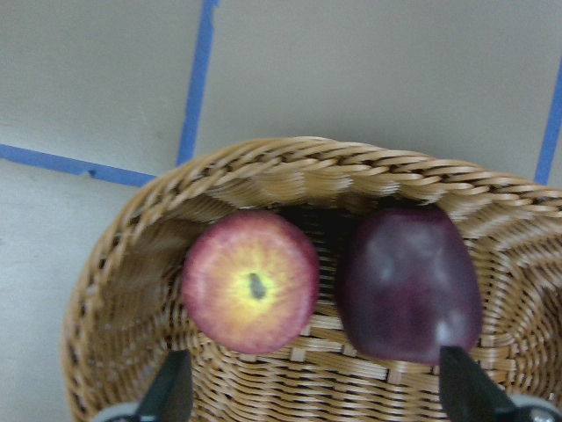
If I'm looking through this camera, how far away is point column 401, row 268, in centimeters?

19.5 centimeters

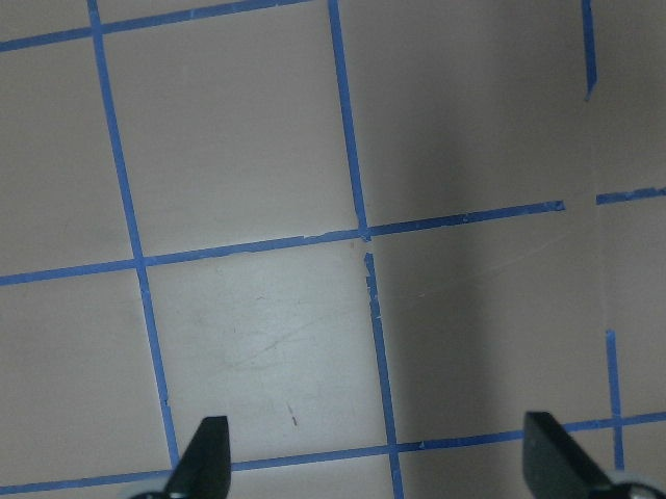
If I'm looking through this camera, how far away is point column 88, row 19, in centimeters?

47.3 centimeters

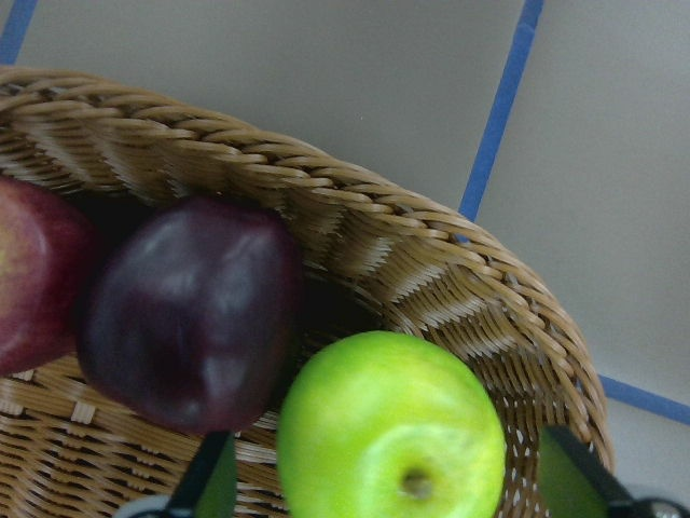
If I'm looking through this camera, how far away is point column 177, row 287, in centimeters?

16.3 centimeters

